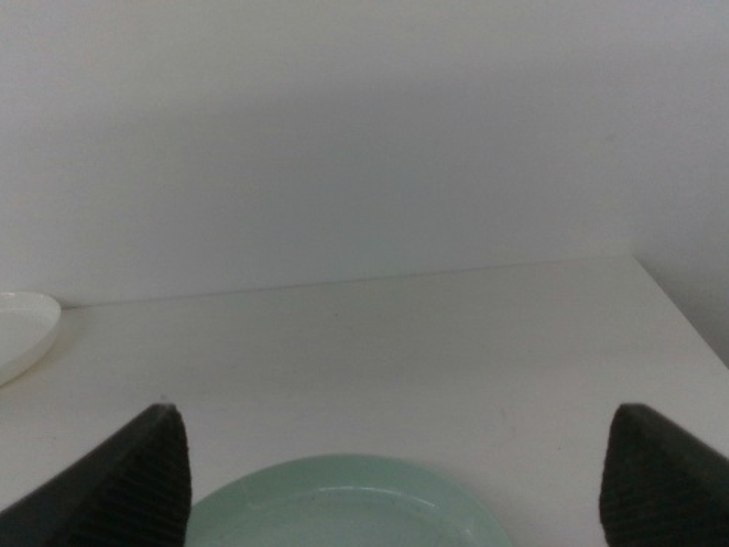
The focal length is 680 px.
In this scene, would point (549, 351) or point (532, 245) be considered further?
point (532, 245)

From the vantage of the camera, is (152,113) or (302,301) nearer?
(152,113)

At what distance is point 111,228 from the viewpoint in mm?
644

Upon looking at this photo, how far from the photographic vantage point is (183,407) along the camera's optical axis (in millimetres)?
494

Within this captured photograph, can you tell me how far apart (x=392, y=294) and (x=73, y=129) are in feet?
1.051

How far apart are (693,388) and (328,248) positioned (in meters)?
0.332

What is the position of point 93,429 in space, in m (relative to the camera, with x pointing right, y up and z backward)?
(-0.190, -0.109, -0.479)

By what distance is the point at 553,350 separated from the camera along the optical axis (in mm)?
514

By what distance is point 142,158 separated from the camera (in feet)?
2.021

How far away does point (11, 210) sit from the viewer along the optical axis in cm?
63.7

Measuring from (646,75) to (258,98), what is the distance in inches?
12.94

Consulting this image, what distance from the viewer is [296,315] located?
61.4 centimetres

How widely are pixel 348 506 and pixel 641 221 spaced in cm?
41.1

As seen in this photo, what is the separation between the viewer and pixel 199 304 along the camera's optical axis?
65.6 cm

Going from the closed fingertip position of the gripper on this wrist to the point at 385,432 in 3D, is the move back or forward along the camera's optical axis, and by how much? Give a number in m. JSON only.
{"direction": "forward", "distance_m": 0.323}

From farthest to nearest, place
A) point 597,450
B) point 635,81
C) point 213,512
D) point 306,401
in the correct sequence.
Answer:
point 635,81 > point 306,401 > point 597,450 > point 213,512

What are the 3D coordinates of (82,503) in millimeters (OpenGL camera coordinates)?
(-34, -28, -83)

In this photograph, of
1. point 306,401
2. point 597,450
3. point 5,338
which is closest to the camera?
point 597,450

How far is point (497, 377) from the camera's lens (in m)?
0.488

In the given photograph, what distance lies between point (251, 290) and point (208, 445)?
24.4 cm

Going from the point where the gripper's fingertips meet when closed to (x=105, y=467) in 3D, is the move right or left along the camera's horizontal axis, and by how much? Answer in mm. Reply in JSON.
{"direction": "left", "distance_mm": 39}

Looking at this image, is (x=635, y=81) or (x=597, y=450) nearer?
(x=597, y=450)

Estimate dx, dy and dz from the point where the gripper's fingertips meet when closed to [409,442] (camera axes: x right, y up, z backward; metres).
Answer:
(0.023, -0.073, -0.310)

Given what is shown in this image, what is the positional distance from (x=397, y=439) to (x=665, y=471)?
0.343 metres

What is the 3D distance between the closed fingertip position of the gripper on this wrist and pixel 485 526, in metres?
0.253

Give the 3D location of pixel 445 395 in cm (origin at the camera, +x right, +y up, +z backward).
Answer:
(5.6, -8.4, -47.2)

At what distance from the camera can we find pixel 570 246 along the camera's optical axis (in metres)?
0.650
